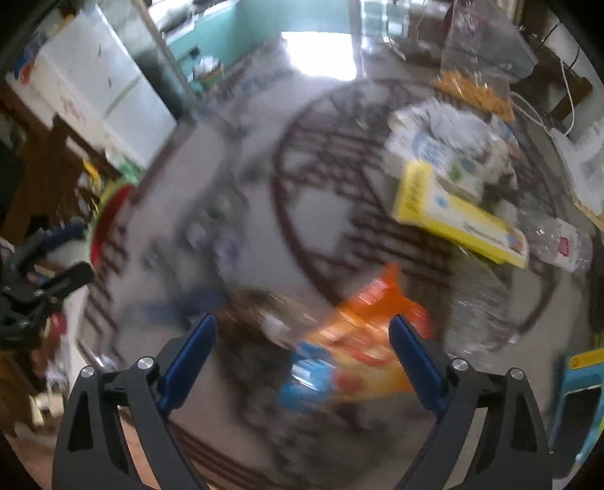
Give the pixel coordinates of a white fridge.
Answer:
(94,94)

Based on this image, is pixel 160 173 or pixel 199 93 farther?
pixel 199 93

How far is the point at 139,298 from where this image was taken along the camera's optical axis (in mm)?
247

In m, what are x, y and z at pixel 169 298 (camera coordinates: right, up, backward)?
(-0.159, -0.053, -0.241)

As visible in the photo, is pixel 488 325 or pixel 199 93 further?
pixel 199 93

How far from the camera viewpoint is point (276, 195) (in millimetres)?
262

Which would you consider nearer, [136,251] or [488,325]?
[488,325]

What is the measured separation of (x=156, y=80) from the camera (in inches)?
45.11

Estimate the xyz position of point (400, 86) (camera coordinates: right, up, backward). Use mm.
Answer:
(176, 301, -309)

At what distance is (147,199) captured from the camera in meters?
0.299

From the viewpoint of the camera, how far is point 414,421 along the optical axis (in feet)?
0.545

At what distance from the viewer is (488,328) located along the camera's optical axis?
18.2cm

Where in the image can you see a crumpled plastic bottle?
(559, 241)

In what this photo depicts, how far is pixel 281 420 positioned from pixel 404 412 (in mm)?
121

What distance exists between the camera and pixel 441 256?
8.45 inches

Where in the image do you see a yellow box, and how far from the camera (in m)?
[453,215], 0.174 m

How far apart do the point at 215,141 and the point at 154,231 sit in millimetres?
165

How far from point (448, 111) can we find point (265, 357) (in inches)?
14.47

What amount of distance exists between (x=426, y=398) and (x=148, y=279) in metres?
0.311

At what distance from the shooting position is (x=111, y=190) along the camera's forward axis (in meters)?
0.446
